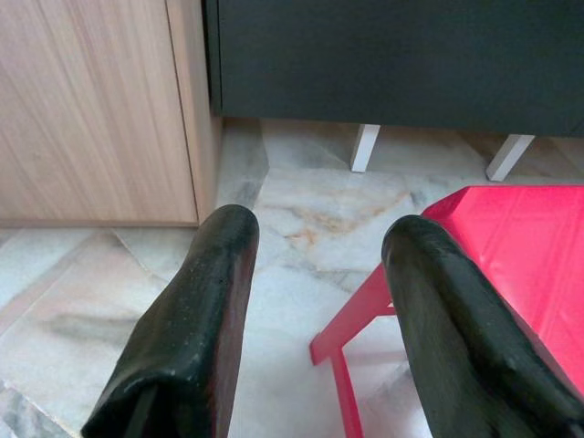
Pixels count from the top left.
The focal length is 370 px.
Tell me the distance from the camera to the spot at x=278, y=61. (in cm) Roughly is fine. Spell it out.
Sixty-two centimetres
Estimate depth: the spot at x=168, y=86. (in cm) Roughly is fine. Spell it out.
Forty-seven centimetres
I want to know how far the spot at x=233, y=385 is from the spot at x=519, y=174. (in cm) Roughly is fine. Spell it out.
One hundred sixteen centimetres
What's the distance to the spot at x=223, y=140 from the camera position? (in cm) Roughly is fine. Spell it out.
Ninety-eight centimetres
